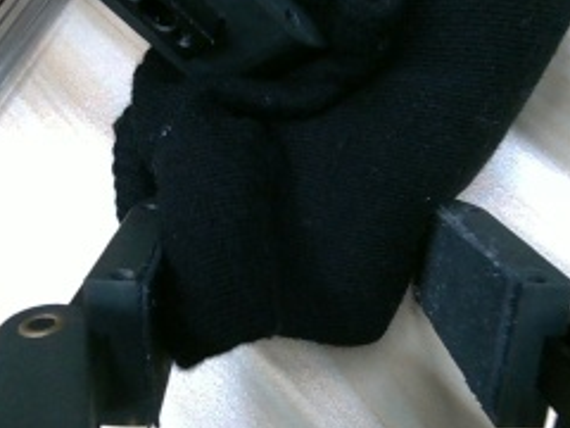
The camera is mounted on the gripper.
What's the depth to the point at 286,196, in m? Approximately 0.10m.
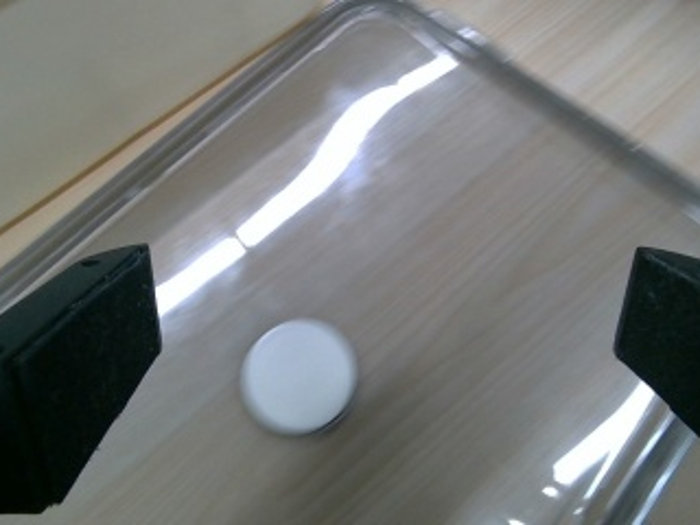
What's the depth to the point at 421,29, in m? Approximately 0.21m.
